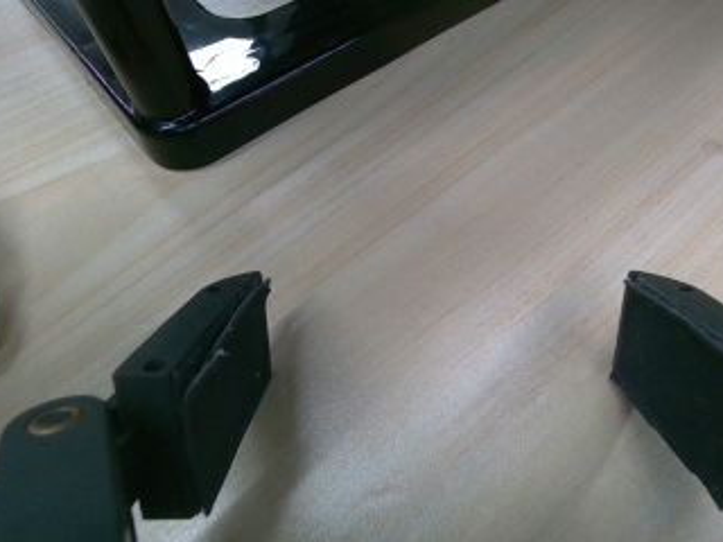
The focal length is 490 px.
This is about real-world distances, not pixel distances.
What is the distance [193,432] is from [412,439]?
48 millimetres

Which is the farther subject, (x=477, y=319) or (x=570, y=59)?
(x=570, y=59)

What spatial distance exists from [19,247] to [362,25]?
0.353 ft

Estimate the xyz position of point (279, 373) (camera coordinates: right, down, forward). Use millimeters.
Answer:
(-17, 22, 106)

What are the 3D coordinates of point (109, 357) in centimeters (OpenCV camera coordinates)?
(-5.4, 1.9, 11.0)

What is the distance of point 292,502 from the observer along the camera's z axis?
9.3 cm

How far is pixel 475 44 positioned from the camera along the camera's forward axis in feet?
0.510

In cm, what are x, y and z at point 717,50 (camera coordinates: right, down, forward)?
(11.5, -7.2, 15.0)

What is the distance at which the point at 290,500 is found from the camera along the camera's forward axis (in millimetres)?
94

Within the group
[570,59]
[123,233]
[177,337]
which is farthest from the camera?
[570,59]

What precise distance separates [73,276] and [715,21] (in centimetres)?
21.0

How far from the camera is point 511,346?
0.346ft

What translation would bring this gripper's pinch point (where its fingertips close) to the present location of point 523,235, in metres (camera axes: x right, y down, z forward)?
(0.022, -0.016, 0.007)

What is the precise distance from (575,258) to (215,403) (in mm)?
88

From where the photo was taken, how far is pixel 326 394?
103mm

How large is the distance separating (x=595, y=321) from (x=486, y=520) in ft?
0.161

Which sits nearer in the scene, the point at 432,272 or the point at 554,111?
the point at 432,272

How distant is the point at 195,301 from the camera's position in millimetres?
81

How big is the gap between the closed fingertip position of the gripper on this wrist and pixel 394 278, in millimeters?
12

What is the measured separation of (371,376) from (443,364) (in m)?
0.016

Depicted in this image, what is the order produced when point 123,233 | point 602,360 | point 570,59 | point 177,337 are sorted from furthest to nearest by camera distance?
point 570,59
point 123,233
point 602,360
point 177,337

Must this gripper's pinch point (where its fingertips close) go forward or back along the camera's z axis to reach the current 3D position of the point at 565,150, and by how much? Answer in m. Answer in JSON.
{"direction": "forward", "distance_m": 0.019}

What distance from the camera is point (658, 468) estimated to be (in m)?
0.092

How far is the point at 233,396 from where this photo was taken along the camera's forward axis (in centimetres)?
7.6

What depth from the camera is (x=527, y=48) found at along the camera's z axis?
154 mm

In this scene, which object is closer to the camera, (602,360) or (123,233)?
(602,360)

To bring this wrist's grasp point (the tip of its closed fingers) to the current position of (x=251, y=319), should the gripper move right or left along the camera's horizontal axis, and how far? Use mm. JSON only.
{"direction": "left", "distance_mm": 36}
